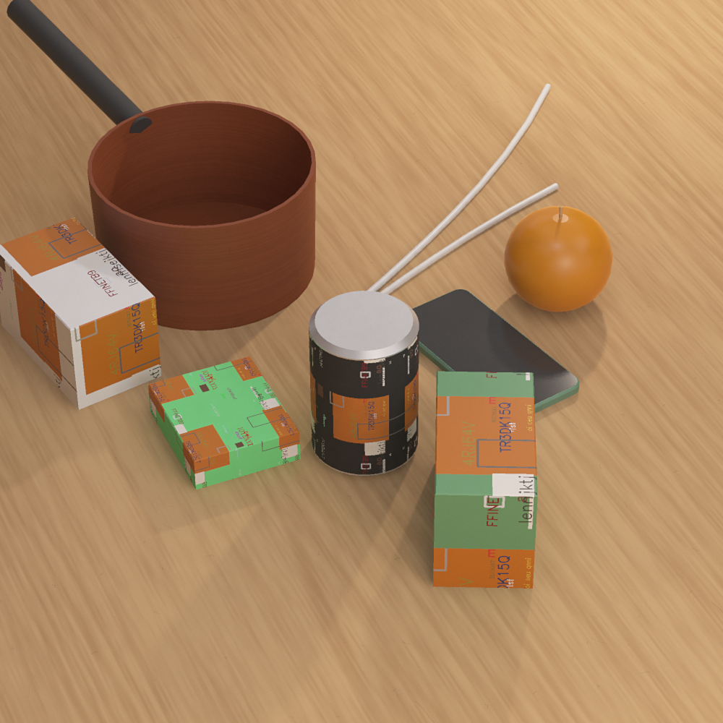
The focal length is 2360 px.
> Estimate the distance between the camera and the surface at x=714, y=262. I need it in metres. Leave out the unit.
1.81
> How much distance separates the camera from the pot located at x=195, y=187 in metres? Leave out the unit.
1.87
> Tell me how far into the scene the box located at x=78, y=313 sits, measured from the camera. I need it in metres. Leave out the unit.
1.65
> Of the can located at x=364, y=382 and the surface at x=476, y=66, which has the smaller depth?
can located at x=364, y=382
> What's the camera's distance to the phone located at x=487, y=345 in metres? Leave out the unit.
1.72
